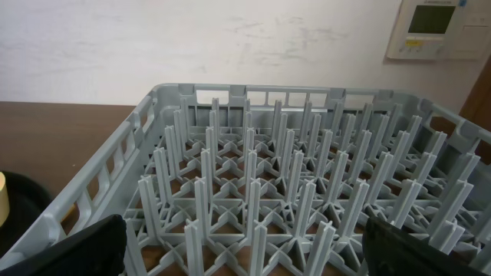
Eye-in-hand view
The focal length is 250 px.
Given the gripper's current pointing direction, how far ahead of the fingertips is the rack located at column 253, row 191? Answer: That'd be 0.129 m.
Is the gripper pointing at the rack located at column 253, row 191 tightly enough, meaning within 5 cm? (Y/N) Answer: N
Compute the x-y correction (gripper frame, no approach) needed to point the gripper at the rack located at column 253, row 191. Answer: It's 0.009 m to the right and 0.079 m down.
